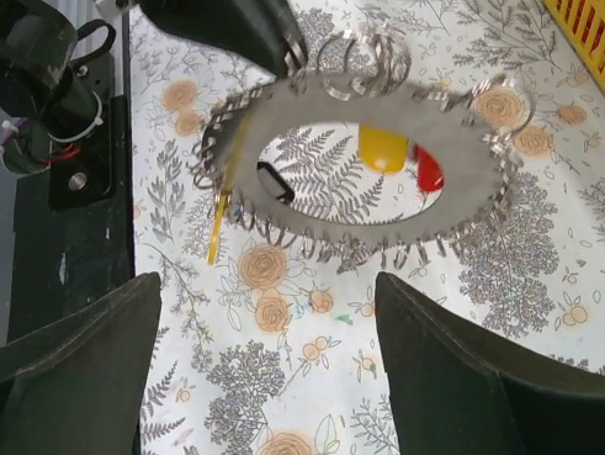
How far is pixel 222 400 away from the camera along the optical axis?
35.8cm

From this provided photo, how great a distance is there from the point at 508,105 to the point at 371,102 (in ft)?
0.930

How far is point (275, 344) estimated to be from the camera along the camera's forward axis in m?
0.368

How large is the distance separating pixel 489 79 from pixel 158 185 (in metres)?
0.313

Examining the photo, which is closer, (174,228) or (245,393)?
(245,393)

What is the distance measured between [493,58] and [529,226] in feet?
0.537

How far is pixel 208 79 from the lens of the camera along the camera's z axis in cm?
49.4

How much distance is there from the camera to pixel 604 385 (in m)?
0.070

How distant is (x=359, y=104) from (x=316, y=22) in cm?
35.9

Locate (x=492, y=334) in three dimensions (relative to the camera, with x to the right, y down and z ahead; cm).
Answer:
(3.7, 2.1, 9.8)

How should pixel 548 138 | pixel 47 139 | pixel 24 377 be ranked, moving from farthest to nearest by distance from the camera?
1. pixel 47 139
2. pixel 548 138
3. pixel 24 377

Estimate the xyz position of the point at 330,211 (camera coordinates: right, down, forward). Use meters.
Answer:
(0.023, -0.013, 0.405)

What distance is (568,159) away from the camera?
0.385 m

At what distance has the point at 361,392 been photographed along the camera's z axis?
0.343 m

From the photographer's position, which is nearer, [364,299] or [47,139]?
[364,299]

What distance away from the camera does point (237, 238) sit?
411 mm

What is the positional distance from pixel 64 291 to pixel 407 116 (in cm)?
36.3

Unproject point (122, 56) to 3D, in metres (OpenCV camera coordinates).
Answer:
(-0.205, -0.195, 0.534)

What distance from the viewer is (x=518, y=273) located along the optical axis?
14.05 inches

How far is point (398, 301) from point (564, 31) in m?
0.402

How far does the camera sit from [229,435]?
0.346m

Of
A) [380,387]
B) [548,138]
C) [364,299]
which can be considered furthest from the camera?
[548,138]

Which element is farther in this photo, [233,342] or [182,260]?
[182,260]
